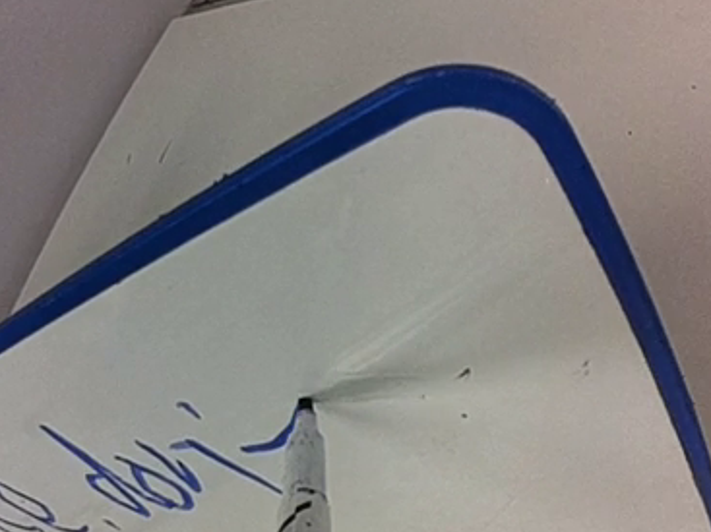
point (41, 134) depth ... 66 cm
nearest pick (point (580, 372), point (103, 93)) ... point (580, 372)
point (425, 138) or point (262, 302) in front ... point (425, 138)
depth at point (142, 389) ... 15 cm
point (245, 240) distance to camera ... 12 cm
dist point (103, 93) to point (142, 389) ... 65 cm
